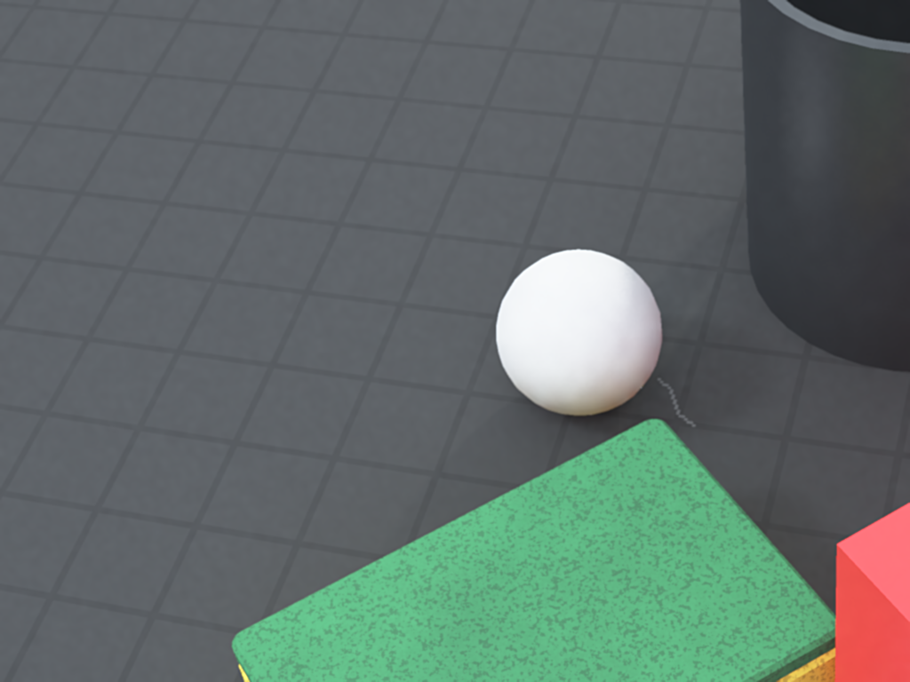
How far off is the ball from whoever took this picture, in inches? Tell me briefly. The ball has a depth from the camera of 18.1 inches.
Check whether the width of the ball is under 0.63 inches. (Y/N) N
